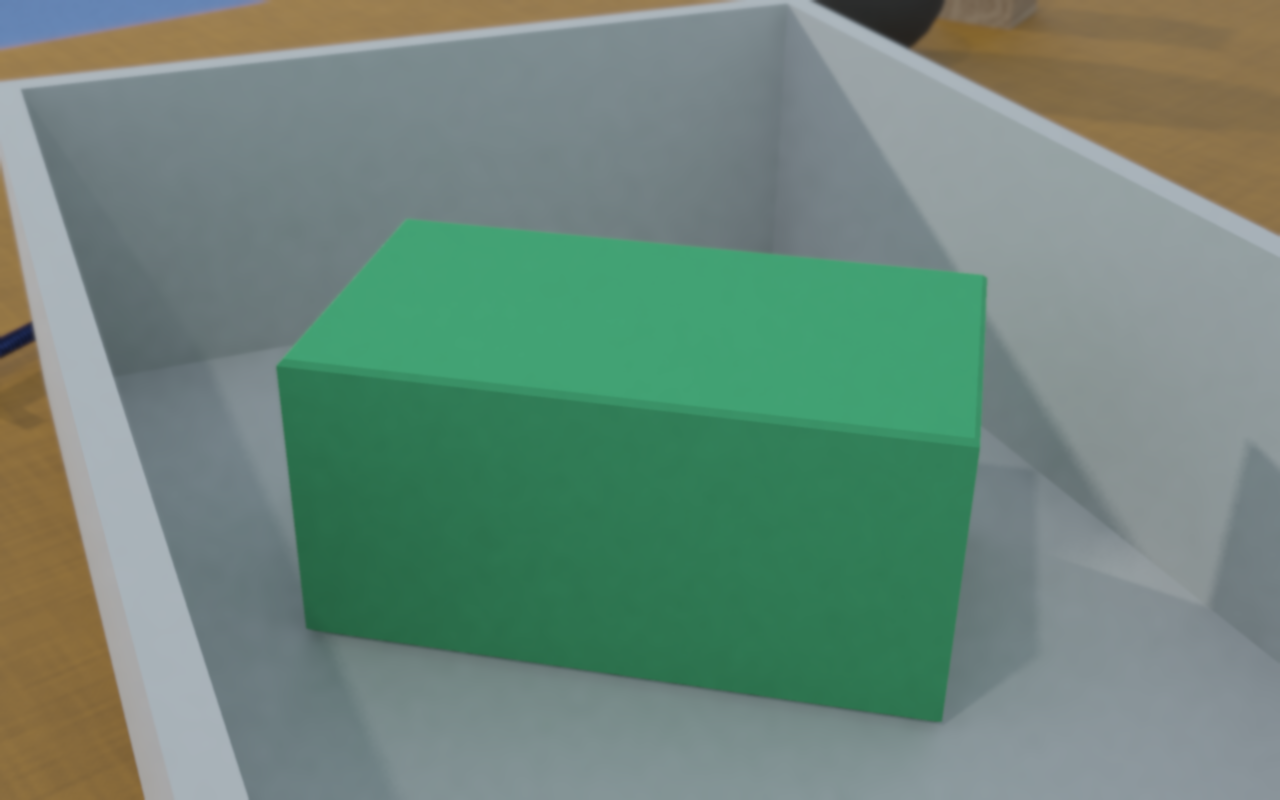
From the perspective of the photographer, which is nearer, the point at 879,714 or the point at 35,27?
the point at 879,714

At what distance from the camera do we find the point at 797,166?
16.30 inches

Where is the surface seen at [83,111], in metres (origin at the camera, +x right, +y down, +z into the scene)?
(-0.122, -0.063, 0.342)

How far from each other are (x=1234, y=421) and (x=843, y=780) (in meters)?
0.098

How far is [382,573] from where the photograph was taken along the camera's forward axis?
0.910 ft

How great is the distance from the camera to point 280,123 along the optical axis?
361mm

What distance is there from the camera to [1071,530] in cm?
32.1

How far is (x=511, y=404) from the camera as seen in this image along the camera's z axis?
0.255 meters

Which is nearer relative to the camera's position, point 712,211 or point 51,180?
point 51,180

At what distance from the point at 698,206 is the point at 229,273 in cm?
12.5

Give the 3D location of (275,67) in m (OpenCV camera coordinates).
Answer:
(-0.083, -0.076, 0.355)

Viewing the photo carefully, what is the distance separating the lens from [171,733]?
0.158m

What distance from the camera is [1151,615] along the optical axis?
0.296 meters

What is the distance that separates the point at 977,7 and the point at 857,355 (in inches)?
17.06

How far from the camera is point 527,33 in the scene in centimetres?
37.6

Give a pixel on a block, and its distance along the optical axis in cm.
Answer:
(643, 461), 25.5 cm

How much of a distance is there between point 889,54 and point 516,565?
0.540 feet

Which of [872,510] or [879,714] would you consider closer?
[872,510]
